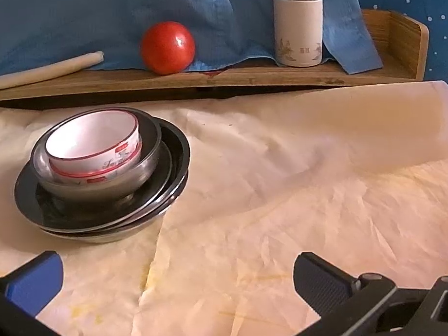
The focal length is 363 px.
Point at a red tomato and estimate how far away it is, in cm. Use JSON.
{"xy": [168, 46], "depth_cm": 41.7}
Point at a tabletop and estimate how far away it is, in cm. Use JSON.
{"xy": [345, 181], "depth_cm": 32.9}
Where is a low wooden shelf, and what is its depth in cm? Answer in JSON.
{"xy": [223, 78], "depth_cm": 42.2}
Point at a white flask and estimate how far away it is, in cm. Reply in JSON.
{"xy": [297, 25], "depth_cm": 39.6}
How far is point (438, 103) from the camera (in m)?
0.337
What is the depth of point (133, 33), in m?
0.477
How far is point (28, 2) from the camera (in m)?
0.451
